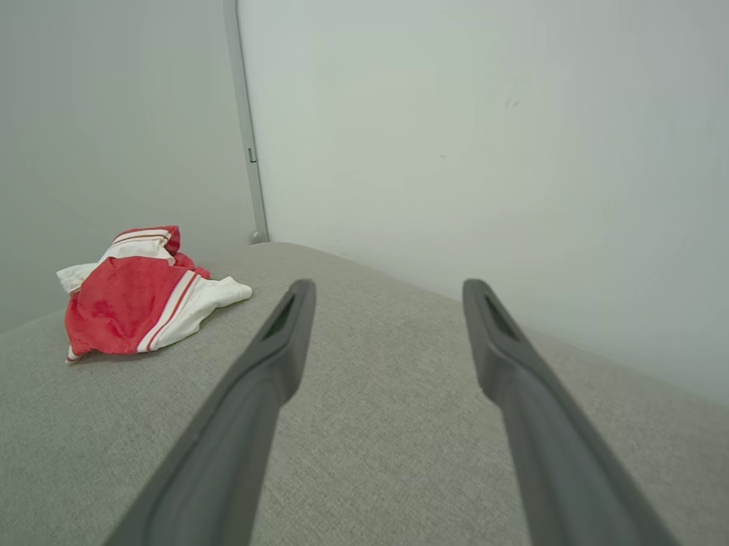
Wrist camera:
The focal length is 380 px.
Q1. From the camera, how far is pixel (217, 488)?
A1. I'd say 6.1 centimetres.

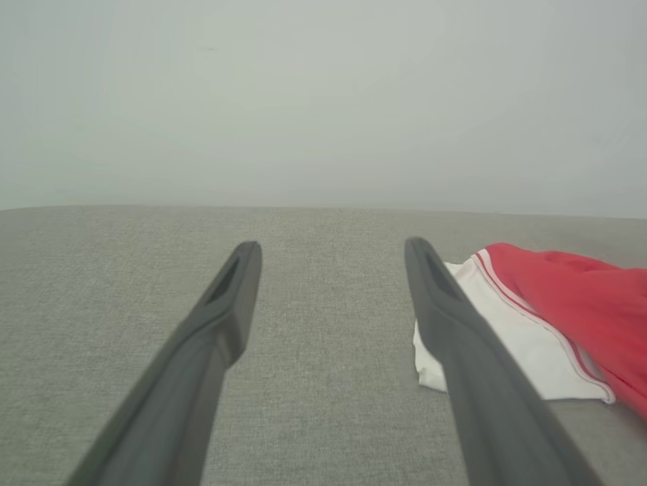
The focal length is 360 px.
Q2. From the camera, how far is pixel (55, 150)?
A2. I'd say 57.9 centimetres.

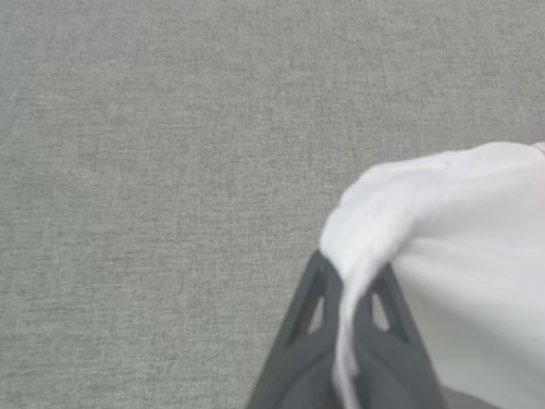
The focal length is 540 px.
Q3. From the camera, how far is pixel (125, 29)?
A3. I'd say 28.3 centimetres.

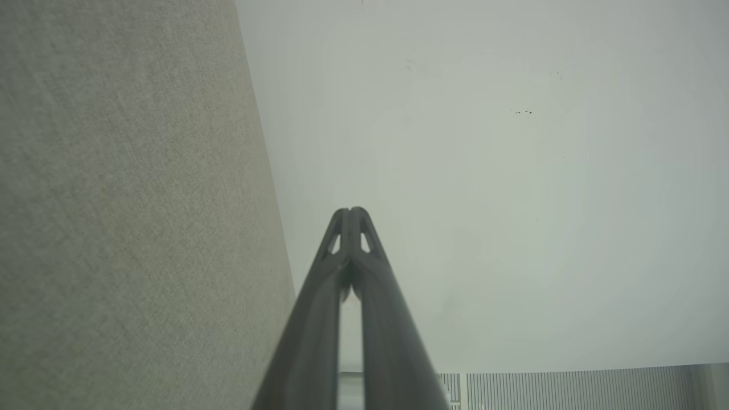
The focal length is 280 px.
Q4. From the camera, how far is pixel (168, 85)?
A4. I'd say 19.7 centimetres.

